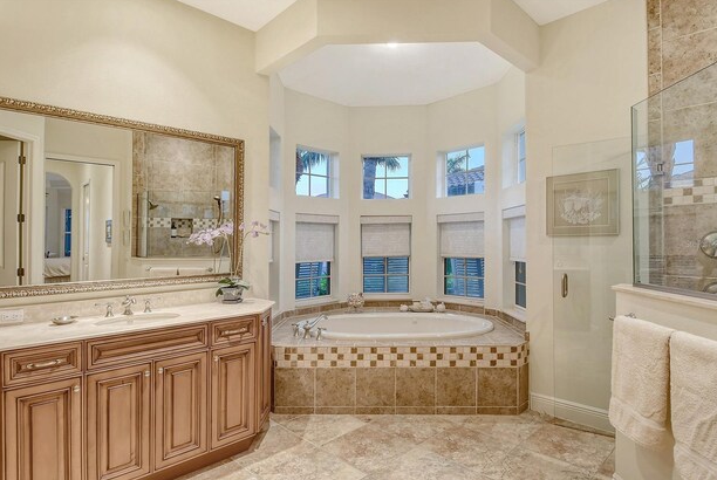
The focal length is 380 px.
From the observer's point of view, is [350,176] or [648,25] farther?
[350,176]

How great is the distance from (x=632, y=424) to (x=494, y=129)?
3131mm

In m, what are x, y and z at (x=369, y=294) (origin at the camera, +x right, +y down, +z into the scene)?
(0.13, 0.67, 4.64)

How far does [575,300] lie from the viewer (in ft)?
9.41

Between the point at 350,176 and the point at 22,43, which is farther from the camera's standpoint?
the point at 350,176

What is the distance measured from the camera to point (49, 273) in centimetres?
210

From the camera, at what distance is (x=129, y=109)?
242 centimetres

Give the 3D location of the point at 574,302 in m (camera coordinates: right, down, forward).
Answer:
(1.61, 0.47, 2.87)

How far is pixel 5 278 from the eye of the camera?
1962 millimetres

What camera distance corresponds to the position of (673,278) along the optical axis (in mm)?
1959

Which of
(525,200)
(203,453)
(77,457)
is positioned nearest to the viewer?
(77,457)

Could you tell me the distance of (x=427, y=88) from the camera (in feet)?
13.6

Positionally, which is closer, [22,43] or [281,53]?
[22,43]

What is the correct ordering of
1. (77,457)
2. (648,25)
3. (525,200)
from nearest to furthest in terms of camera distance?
(77,457)
(648,25)
(525,200)

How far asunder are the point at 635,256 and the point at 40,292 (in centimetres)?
321

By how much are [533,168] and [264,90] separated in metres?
2.27

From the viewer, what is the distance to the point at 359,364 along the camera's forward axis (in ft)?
9.61

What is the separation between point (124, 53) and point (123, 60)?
0.16 feet

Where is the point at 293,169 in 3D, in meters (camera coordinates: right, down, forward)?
(-0.71, -0.77, 4.14)

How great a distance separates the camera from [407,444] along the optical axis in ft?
8.23

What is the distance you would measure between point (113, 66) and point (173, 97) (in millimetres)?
375

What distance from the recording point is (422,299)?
14.9ft

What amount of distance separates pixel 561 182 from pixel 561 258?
58 centimetres
